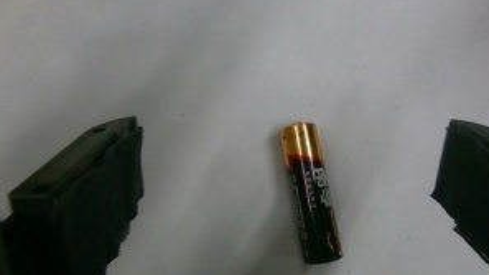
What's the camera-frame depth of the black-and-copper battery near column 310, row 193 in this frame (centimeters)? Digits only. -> 12.2
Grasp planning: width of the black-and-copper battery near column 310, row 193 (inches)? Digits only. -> 0.5
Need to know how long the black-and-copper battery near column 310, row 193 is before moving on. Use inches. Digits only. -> 1.9
